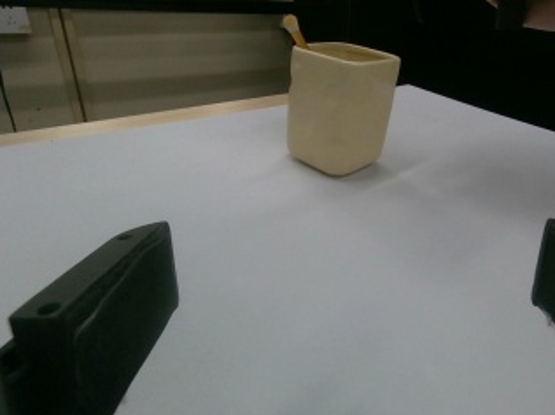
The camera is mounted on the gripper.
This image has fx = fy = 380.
I need the width of the cup. Use a full sentence.
The real width of the cup is roughly 9.6 cm.
Tell me the distance from the camera to the cup. Use a full sentence.
The image puts the cup at a depth of 33.1 cm.
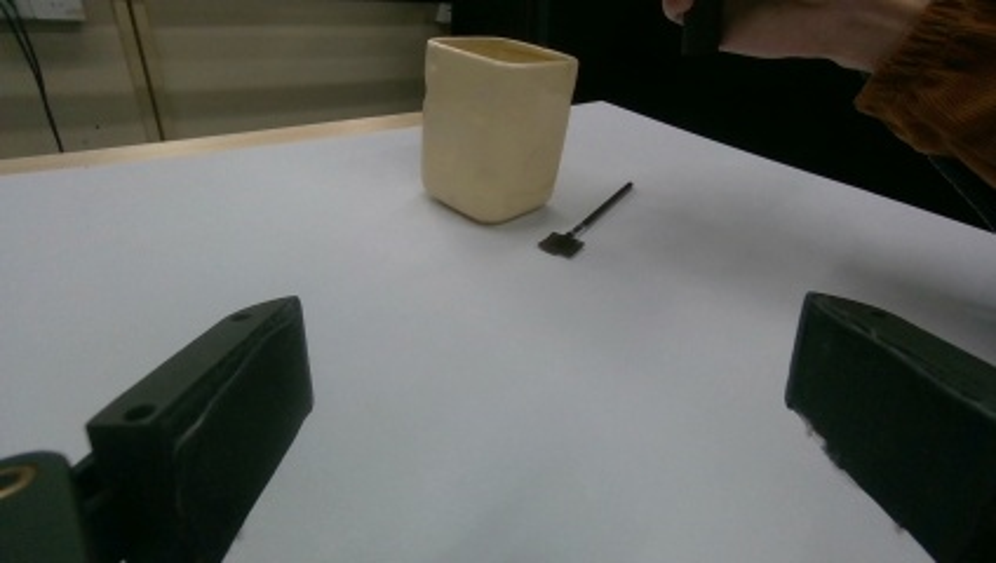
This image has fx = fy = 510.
I need the width of the cream cup. Use a full sentence.
The real width of the cream cup is roughly 9.8 cm.
Tell me the distance from the camera to the cream cup. Use a full sentence.
The image puts the cream cup at a depth of 31.8 cm.
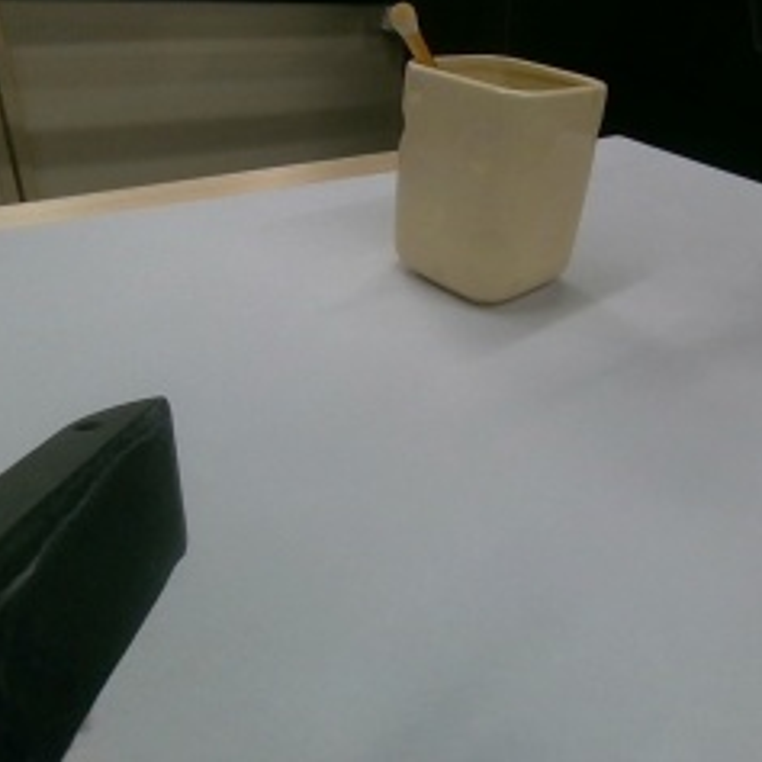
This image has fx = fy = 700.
Tell me the distance from the camera to the cup. Use a full sentence.
The image puts the cup at a depth of 32.8 cm.
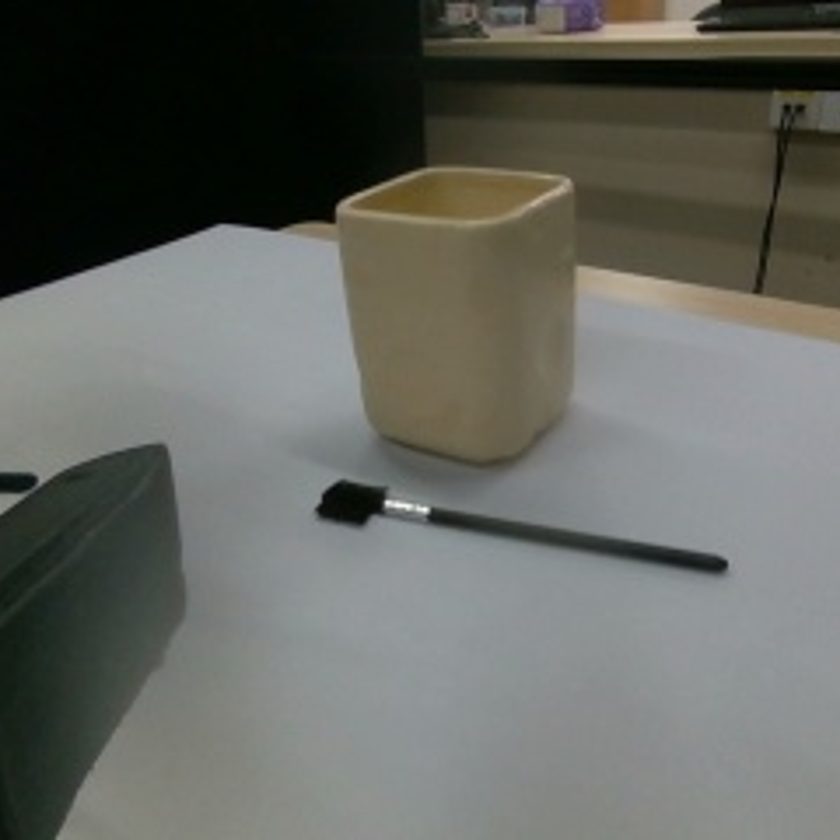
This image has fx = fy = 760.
Tell me the distance from the camera to the cup. Use a full sentence.
The image puts the cup at a depth of 29.2 cm.
